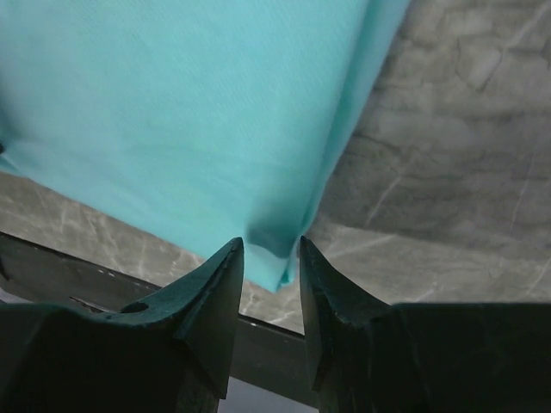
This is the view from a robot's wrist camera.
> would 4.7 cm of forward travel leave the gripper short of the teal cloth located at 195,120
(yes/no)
no
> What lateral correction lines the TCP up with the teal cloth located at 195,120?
2.9 cm left
